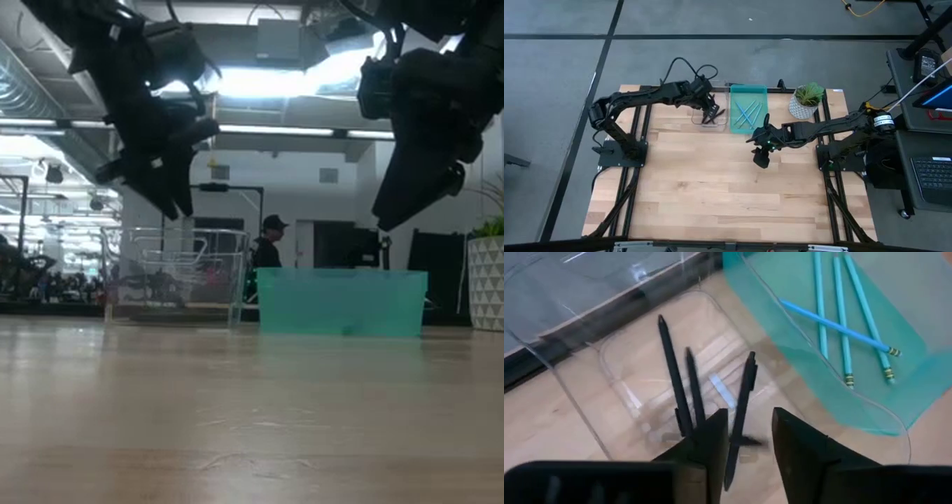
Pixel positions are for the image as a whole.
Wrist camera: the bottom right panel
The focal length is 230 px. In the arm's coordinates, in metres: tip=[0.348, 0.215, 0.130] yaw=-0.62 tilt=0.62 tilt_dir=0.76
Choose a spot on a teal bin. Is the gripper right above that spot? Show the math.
Teal bin: pixel (783, 336)
Spot straight below the gripper: (723, 431)
Offset right in the picture ≈ 0.068 m
Offset up in the picture ≈ 0.109 m
Picture right, in the arm's axes = (cos(yaw), sin(yaw)) = (cos(-0.62), sin(-0.62)) = (0.814, -0.581)
Picture up, in the arm's axes = (-sin(yaw), cos(yaw)) = (0.581, 0.814)
Move = offset right * picture right + offset up * picture up = 0.068 * (0.814, -0.581) + 0.109 * (0.581, 0.814) = (0.119, 0.049) m
New position = tip + move = (0.348, 0.215) + (0.119, 0.049) = (0.467, 0.264) m
Length of the move = sqrt(0.119^2 + 0.049^2) = 0.129 m
Lined up (within 0.02 m)? 0.129 >= 0.02, so no
